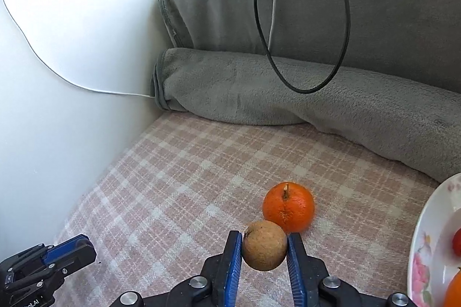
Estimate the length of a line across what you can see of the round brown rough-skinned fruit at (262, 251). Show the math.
True span ≈ 2.6 cm
Edge pixels: (258, 270), (270, 221)
Span in the image = √((270 - 258)² + (270 - 221)²) = 50 px
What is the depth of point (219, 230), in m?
0.200
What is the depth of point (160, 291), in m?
0.171
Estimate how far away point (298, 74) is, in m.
0.210
